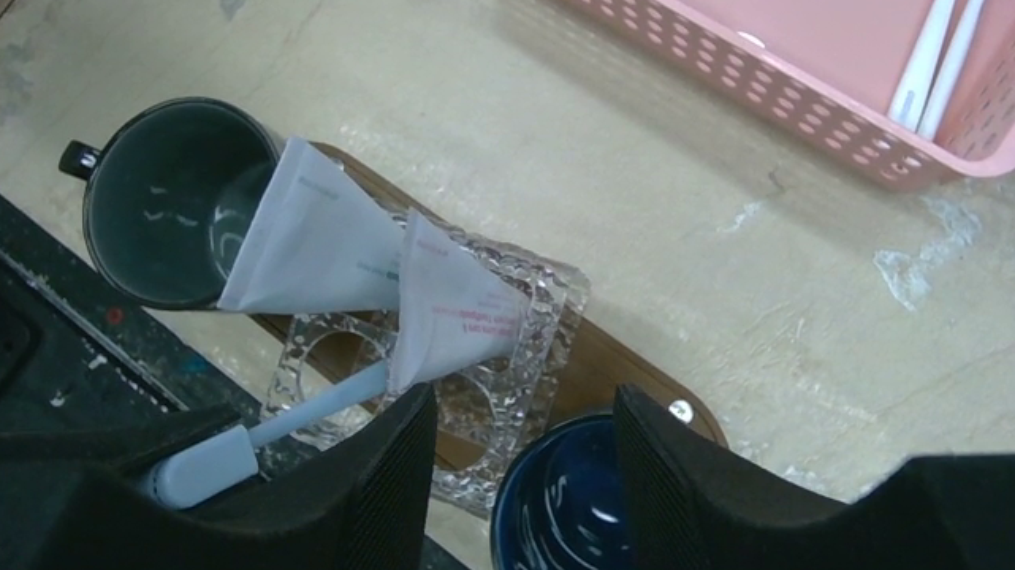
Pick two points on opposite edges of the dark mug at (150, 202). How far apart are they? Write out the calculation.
Actual size ≈ 8.4 cm
Edge pixels: (114, 286), (196, 99)
Size in pixels = √((196 − 114)² + (286 − 99)²) = 204 px
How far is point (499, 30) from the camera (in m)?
0.40
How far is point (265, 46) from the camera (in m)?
0.42
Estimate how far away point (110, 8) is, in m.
0.44
